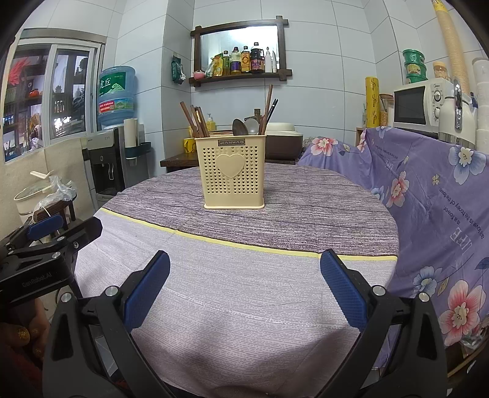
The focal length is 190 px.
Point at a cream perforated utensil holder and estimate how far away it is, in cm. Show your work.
Pixel: (231, 162)
Endpoints: (230, 135), (231, 208)
Apparent span = sqrt((231 - 230)**2 + (208 - 135)**2) = 73 px
True span ~ 15.3 cm
Distance from the camera = focal length * true span / apparent span = 190 * 15.3 / 73 = 39.8 cm
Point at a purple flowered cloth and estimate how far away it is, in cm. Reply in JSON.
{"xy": [398, 176], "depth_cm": 59.5}
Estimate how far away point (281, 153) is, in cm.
88.8
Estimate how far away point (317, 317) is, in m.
0.15
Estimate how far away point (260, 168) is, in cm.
36.8
